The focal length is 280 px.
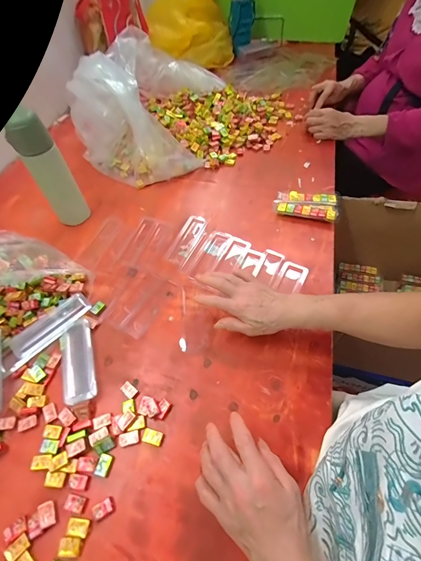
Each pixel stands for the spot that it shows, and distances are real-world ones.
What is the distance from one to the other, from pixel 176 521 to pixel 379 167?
1.039m

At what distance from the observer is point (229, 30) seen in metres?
1.129

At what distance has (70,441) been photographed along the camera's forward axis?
0.388 meters

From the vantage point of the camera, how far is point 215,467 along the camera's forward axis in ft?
0.980

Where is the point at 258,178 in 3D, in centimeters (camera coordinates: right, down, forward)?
(12.0, -25.7, 70.2)

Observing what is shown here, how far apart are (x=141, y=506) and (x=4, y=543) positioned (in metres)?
0.168

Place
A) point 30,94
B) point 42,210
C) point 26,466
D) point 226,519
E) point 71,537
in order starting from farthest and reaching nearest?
point 30,94
point 42,210
point 26,466
point 71,537
point 226,519

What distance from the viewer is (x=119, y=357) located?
47.1cm

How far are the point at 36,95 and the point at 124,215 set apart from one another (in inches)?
26.36

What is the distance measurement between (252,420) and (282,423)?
4.3 centimetres

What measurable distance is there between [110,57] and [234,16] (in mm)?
674

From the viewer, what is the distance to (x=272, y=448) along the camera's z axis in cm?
38.1

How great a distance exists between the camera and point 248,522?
268 millimetres

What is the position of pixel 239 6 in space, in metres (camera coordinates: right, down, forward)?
(0.109, -1.032, 1.048)

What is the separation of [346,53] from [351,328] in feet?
5.194

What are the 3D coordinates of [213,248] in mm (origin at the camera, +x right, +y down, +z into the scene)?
(6, -68, 587)

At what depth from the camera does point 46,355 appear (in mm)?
467

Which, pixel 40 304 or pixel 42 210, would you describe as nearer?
pixel 40 304

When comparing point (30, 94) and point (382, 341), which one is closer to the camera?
point (382, 341)

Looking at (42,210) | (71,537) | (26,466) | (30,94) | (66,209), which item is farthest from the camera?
(30,94)

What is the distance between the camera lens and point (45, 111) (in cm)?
96.3

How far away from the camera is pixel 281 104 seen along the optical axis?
0.881m
